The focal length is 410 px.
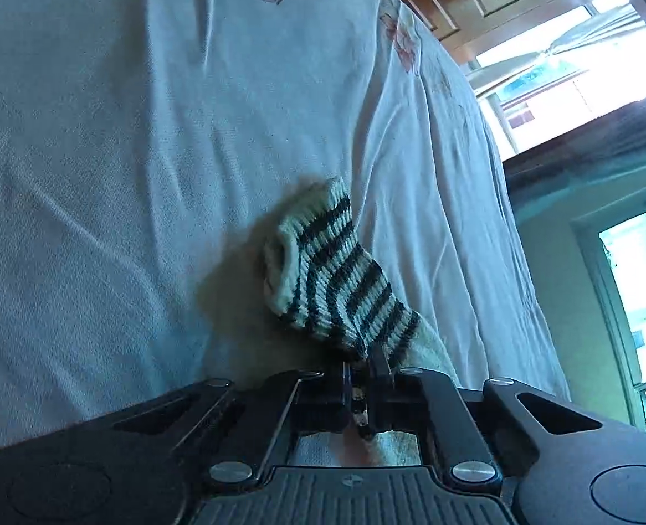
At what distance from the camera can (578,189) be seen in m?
1.642

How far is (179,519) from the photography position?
0.163ft

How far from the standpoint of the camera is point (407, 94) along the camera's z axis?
0.257m

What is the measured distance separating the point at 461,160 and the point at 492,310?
0.128 m

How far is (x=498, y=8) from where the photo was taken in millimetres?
1765

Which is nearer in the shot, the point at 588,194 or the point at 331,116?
the point at 331,116

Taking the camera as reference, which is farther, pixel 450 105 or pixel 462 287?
pixel 450 105

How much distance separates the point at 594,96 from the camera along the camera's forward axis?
2.808m

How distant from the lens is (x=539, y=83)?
3.169m

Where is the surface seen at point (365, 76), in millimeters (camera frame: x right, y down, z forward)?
(22, -101, 208)

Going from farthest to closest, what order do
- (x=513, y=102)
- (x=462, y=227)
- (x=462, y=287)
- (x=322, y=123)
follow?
(x=513, y=102), (x=462, y=227), (x=462, y=287), (x=322, y=123)

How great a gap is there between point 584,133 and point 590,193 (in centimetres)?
28.6

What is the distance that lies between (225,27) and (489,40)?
96.83 inches

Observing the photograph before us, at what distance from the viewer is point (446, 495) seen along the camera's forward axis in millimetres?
57

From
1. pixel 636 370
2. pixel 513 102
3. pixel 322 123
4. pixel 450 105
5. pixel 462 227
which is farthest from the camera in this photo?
pixel 513 102

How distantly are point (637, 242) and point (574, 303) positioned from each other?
0.489 m

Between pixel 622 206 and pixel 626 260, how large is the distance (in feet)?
0.952

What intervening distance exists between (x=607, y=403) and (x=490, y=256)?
1900 mm

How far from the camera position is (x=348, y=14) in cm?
21.2

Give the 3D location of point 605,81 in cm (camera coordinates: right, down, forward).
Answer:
(244.0, -158.9, 274.1)

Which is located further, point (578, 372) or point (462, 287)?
point (578, 372)

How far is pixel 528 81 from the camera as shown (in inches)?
127.45

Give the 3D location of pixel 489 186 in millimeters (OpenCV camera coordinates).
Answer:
(167, -77, 390)
